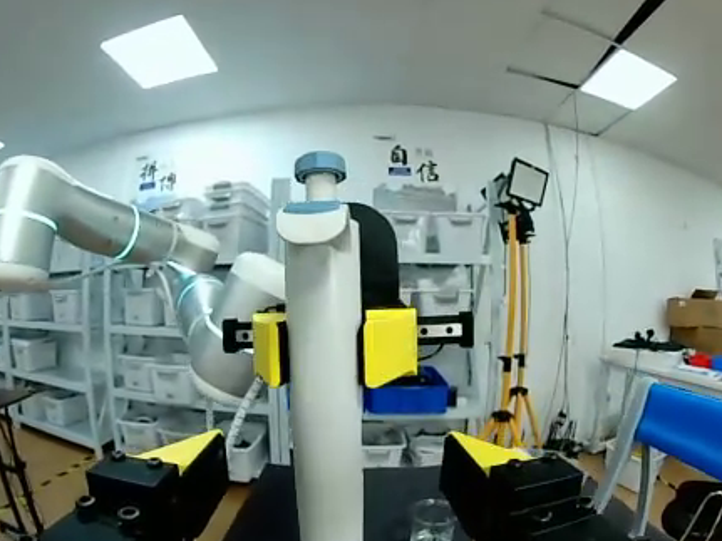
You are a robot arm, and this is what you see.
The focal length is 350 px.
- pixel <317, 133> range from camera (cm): 248.8
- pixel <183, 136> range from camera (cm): 249.6
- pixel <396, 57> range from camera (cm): 195.5
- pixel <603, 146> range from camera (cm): 252.7
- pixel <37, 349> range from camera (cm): 189.3
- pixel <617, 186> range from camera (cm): 248.6
